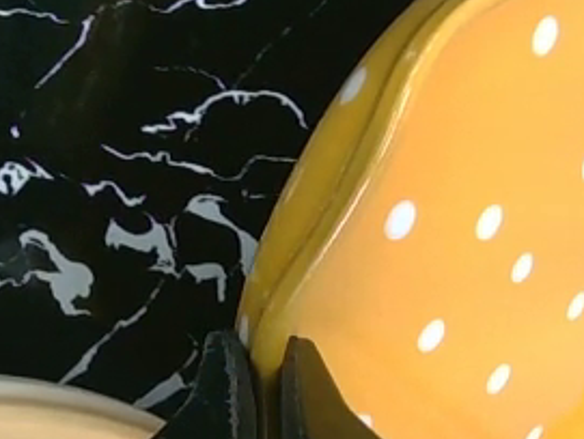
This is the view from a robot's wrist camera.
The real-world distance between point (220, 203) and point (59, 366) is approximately 5.1cm.
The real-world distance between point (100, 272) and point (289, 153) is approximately 5.2cm.
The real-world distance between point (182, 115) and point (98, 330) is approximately 5.1cm.
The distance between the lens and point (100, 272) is 18.3cm.
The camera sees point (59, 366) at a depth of 18.5cm.
